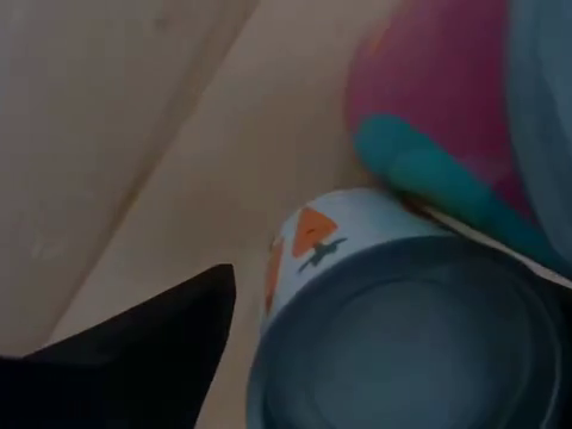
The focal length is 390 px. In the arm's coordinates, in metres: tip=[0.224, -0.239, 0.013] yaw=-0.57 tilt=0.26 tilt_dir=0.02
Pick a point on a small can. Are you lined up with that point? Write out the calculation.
Small can: at (405, 341)
Going straight down, the gripper lands at: (371, 285)
Offset right in the picture ≈ -0.003 m
Offset up in the picture ≈ 0.001 m
Picture right, in the arm's axes = (cos(yaw), sin(yaw)) = (cos(-0.57), sin(-0.57)) = (0.842, -0.540)
Picture up, in the arm's axes = (-sin(yaw), cos(yaw)) = (0.540, 0.842)
Move = offset right × picture right + offset up × picture up = -0.003 × (0.842, -0.540) + 0.001 × (0.540, 0.842) = (-0.002, 0.002) m
Goal = tip + move = (0.224, -0.239) + (-0.002, 0.002) = (0.222, -0.237) m
Length of the move = √((-0.002)² + 0.002²) = 0.003 m
Lined up (within 0.02 m)? 0.003 < 0.02, so yes
